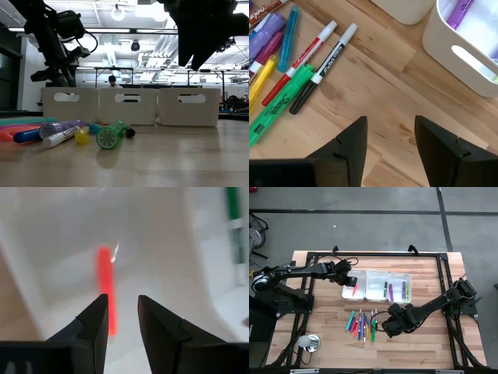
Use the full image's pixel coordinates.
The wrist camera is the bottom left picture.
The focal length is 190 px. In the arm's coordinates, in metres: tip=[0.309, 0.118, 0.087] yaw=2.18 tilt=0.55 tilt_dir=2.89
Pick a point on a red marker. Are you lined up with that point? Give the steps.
Red marker: pixel (105, 284)
Where the gripper would land: (87, 292)
Offset right in the picture ≈ 0.019 m
Offset up in the picture ≈ 0.006 m
Picture right, in the arm's axes = (cos(yaw), sin(yaw)) = (cos(2.18), sin(2.18)) = (-0.572, 0.820)
Picture up, in the arm's axes = (-sin(yaw), cos(yaw)) = (-0.820, -0.572)
Move = offset right * picture right + offset up * picture up = 0.019 * (-0.572, 0.820) + 0.006 * (-0.820, -0.572) = (-0.016, 0.012) m
Target = tip + move = (0.309, 0.118) + (-0.016, 0.012) = (0.293, 0.130) m
Length of the move = sqrt((-0.016)^2 + 0.012^2) = 0.02000 m
Lined up (within 0.02 m)? 0.02000 >= 0.02, so no
